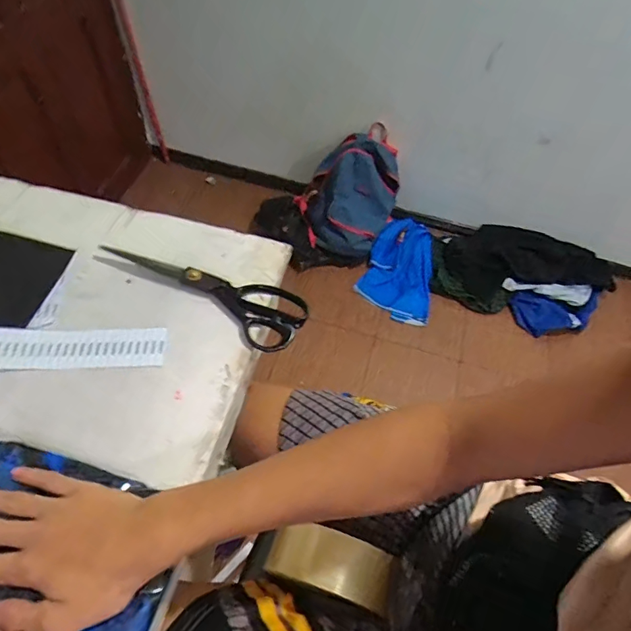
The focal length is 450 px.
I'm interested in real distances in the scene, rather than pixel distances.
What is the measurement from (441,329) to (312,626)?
1.324 metres

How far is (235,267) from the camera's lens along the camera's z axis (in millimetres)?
540

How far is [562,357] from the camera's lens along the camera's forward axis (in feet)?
4.950

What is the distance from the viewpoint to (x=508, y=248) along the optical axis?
5.396 ft

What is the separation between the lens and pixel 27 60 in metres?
1.350

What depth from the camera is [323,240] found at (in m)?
1.674

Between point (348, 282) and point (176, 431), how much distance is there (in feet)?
4.311

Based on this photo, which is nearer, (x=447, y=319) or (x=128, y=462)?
(x=128, y=462)

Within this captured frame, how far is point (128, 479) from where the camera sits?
0.388m

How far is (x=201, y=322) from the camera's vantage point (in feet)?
1.608

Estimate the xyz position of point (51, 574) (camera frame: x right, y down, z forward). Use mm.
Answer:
(-185, 181, 313)

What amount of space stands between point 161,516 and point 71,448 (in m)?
0.137

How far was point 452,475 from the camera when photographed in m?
0.320

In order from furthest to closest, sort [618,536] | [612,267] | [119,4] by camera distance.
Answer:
[612,267], [119,4], [618,536]

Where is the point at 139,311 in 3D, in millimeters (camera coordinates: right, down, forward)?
(-195, -4, 493)

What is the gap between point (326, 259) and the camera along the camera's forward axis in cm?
170.2

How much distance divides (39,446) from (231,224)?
1398 millimetres

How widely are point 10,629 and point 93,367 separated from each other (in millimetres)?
217

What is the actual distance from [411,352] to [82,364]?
4.039ft

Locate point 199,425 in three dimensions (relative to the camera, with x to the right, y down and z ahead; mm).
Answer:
(-110, 104, 424)

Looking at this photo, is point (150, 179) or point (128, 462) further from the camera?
point (150, 179)

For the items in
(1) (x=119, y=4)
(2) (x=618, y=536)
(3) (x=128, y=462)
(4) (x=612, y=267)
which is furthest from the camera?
(4) (x=612, y=267)

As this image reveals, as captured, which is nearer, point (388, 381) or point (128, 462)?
point (128, 462)
